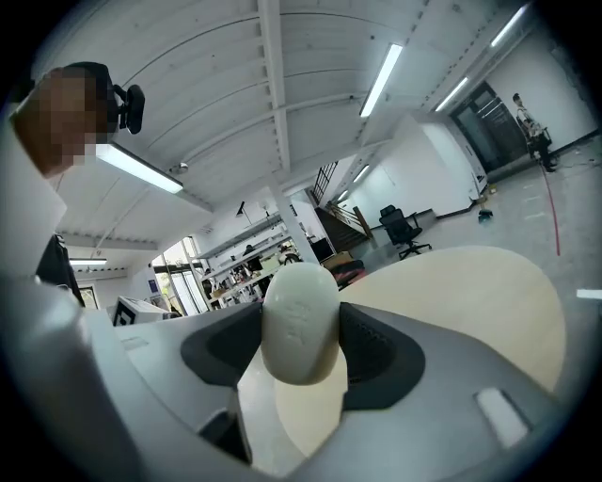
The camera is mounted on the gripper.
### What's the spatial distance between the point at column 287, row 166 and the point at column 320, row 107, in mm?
Roughly 1294 mm.

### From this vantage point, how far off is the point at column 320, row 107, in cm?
Roughly 178.8 cm.

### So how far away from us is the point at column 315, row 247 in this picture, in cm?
Roughly 445.0 cm.

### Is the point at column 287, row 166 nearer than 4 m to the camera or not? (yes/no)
Yes.

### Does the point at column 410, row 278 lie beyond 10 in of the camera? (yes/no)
Yes.

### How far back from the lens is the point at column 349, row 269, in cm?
Roughly 237.2 cm.

